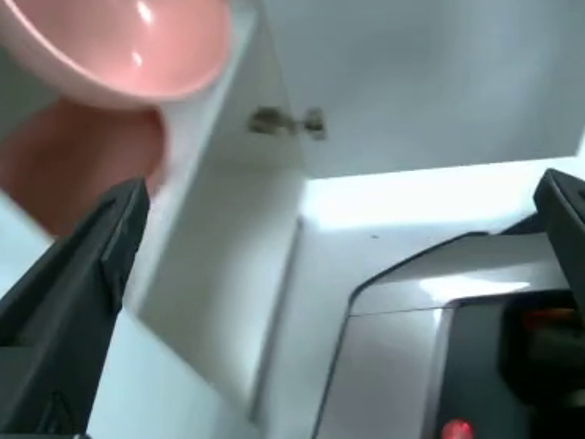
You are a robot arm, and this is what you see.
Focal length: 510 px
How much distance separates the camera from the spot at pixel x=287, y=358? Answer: Approximately 730 millimeters
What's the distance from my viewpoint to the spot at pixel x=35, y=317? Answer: Approximately 86 millimeters
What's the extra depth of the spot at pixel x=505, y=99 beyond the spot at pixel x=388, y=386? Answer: Approximately 181 millimeters
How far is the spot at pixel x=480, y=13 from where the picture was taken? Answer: Approximately 551 millimeters
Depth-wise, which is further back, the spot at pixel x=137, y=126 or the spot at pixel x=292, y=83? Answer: The spot at pixel x=292, y=83
